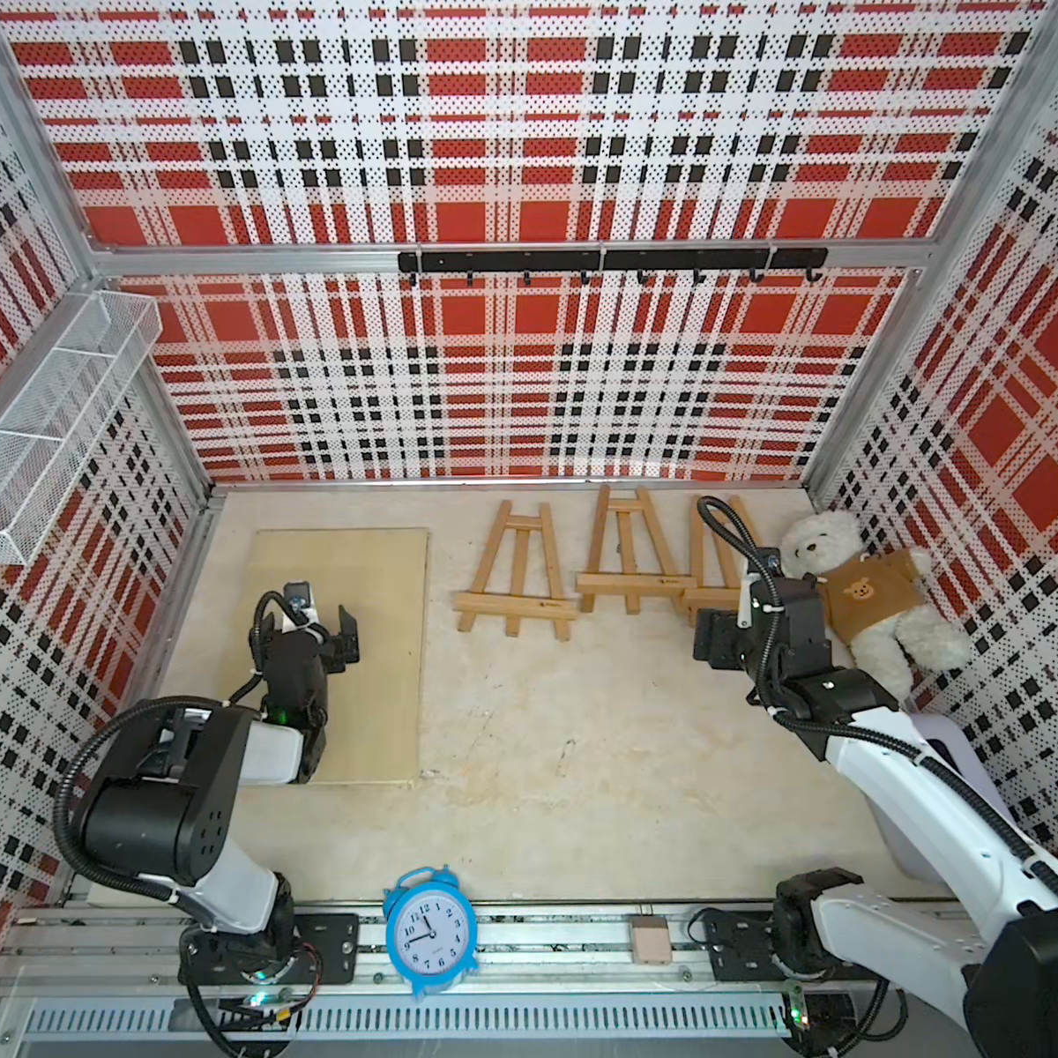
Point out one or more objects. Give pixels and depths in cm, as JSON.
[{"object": "white wire mesh basket", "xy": [3, 494], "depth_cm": 70.7}, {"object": "blue alarm clock", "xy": [431, 918], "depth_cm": 75.0}, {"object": "small beige box on rail", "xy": [650, 934], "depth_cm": 74.8}]
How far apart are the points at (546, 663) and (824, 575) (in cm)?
46.0
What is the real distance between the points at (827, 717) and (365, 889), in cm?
57.4
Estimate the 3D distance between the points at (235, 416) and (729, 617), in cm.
89.4
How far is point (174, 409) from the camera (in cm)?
113.0
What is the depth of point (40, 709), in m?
0.827
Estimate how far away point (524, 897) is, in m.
0.790
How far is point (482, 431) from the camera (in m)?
1.209
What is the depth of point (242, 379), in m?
1.094
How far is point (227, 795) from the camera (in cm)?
49.7
